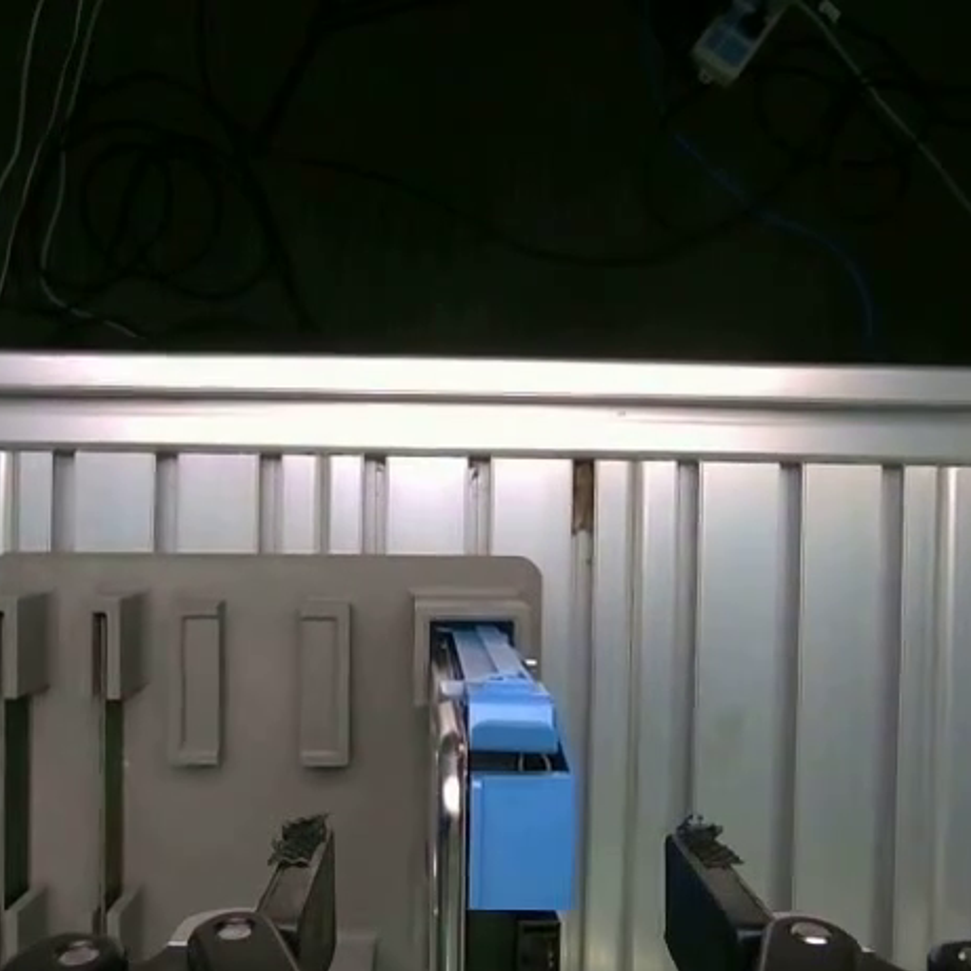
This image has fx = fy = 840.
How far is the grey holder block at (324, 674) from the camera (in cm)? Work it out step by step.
Actual span ≈ 5.9 cm
Opposite edges: (324, 601), (324, 767)
Apparent span = 767 - 601 = 166 px
Depth = focal length · actual span / apparent span = 840 · 5.9 / 166 = 29.9 cm
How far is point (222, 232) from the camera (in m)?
1.137
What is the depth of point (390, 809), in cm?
30.7
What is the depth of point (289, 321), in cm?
113.4
